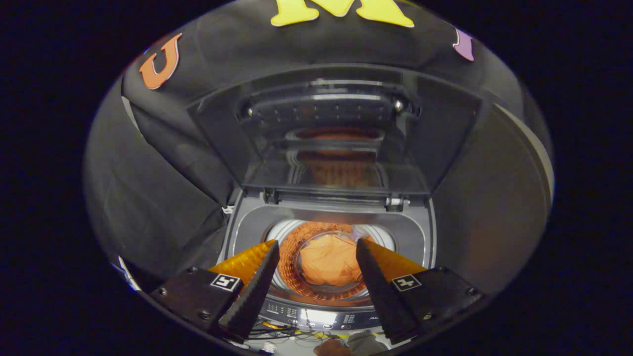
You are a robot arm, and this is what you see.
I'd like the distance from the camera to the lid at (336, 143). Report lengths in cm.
It's roughly 18.3 centimetres from the lens.

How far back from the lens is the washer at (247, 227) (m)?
It's 0.252 metres away.

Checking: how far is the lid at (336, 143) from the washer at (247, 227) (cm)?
Roughly 22.1 centimetres.

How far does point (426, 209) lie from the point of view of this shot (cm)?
Close to 23.1 centimetres.

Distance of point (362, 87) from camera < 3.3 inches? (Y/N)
N

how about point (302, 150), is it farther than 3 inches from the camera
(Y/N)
Y

